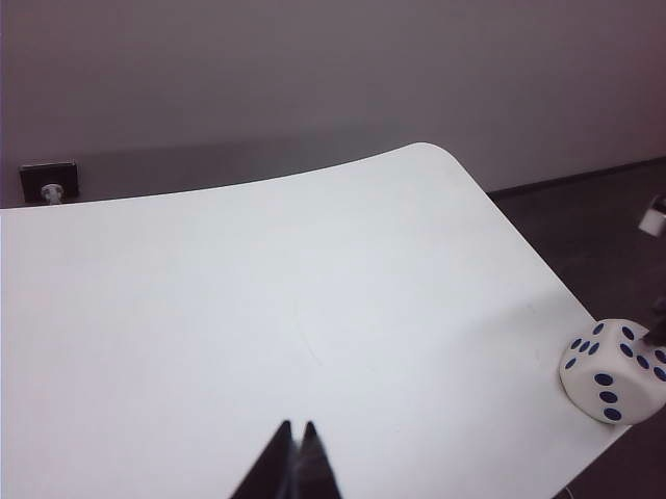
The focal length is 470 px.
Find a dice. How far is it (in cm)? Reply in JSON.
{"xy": [613, 370], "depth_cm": 46.8}
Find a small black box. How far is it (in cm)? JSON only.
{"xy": [48, 180], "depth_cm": 85.7}
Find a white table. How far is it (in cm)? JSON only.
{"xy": [261, 313], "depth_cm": 46.1}
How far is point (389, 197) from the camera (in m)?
0.64
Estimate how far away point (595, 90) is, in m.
1.46
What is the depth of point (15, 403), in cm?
34.4
